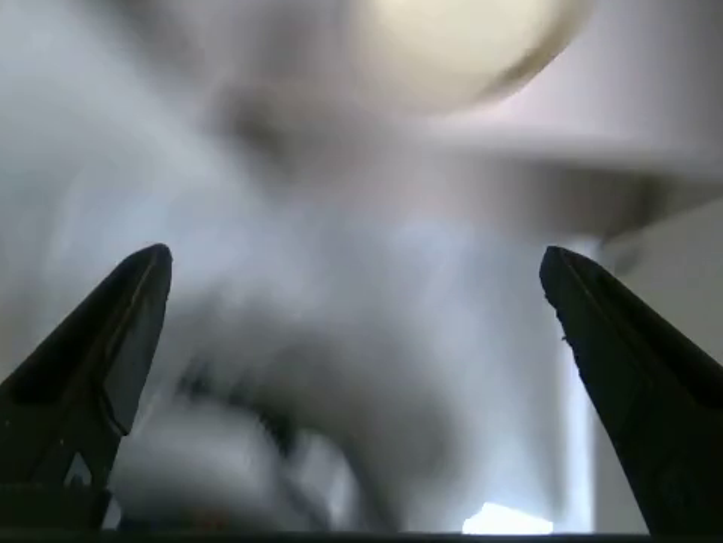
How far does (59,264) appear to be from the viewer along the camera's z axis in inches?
31.57

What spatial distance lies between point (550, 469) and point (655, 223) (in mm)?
414

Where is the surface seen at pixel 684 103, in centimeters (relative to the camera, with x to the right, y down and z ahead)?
(20.9, -10.9, 33.3)

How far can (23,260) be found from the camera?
76.4 cm

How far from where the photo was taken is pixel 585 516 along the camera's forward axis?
2.315ft

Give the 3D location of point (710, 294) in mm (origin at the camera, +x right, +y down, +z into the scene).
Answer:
(247, 17, 367)

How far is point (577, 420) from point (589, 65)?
534mm

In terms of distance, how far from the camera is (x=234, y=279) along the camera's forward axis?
772 millimetres

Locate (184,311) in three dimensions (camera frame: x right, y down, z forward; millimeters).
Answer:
(-287, 65, 778)

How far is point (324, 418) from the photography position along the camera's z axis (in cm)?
75.0

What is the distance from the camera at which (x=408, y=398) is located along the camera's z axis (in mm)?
738

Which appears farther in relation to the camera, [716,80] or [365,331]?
[365,331]

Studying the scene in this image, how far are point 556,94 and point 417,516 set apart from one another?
61.6 centimetres

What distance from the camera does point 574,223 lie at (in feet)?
2.00

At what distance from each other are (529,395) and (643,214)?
33.4cm

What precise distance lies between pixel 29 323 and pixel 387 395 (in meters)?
0.61

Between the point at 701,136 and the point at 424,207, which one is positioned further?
the point at 424,207

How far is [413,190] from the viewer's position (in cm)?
63.5

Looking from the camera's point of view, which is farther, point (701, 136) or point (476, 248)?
point (476, 248)

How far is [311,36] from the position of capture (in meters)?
0.37

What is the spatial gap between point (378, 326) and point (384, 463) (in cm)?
20.5
